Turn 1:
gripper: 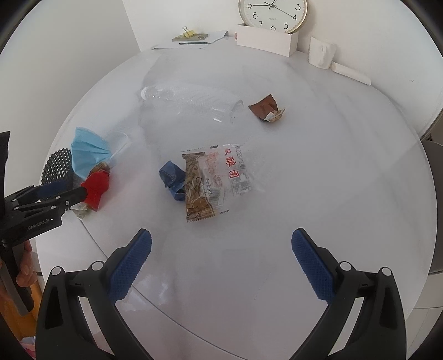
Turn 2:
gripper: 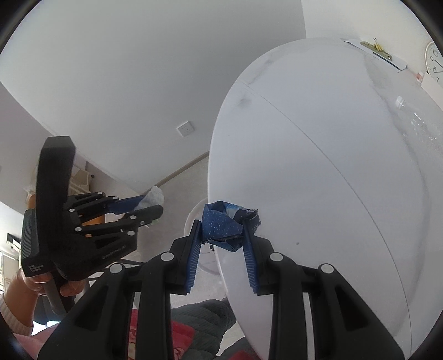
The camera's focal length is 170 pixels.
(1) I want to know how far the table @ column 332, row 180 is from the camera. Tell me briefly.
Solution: Roughly 231 millimeters.
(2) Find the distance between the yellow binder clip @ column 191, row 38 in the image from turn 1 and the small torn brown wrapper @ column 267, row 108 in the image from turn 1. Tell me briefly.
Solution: Straight line: 590 millimeters.
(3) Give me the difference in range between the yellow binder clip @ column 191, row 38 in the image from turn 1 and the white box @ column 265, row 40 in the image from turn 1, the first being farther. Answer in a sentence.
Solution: The yellow binder clip @ column 191, row 38 in the image from turn 1 is farther by 138 millimeters.
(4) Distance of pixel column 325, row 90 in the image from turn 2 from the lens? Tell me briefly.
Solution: 309 millimeters, roughly.
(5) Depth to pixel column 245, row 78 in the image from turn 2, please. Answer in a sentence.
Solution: Pixel column 245, row 78 in the image from turn 2 sits about 407 millimeters away.
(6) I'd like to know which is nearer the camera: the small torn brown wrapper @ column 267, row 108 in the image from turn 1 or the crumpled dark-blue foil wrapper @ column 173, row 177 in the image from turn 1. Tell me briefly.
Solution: That would be the crumpled dark-blue foil wrapper.
